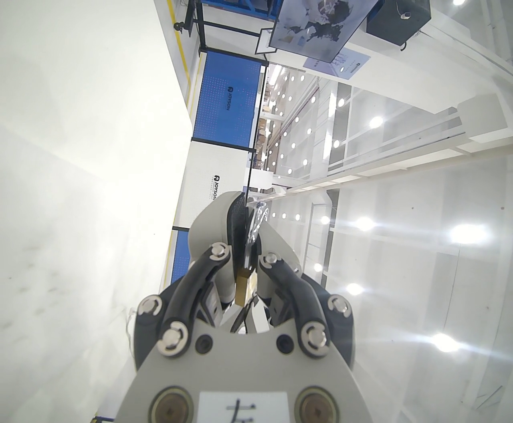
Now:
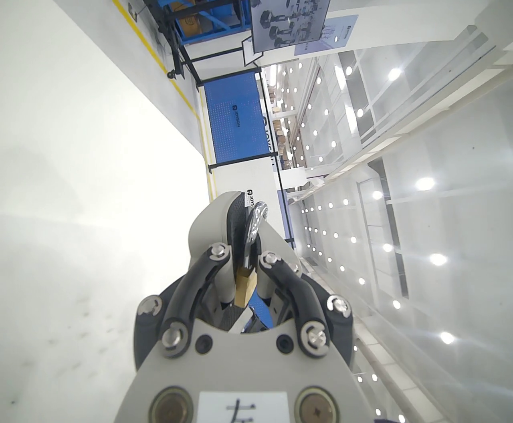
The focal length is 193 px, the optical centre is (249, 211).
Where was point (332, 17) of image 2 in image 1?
[348, 48]
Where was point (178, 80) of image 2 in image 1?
[183, 35]
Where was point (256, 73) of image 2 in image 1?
[262, 66]
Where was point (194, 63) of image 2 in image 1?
[205, 26]
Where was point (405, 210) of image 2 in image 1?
[342, 240]
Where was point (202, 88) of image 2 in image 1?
[204, 54]
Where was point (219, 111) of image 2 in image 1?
[213, 85]
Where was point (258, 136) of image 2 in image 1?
[241, 127]
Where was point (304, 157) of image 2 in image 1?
[276, 163]
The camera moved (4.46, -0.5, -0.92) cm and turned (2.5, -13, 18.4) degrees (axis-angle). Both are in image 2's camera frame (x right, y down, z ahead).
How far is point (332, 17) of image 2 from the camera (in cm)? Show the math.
In image 1: (348, 48)
Lens distortion: too large to triangulate
Depth by eye ≈ 226.7 cm
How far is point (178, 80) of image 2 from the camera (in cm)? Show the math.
In image 1: (183, 35)
Lens distortion: too large to triangulate
Depth by eye ≈ 225.4 cm
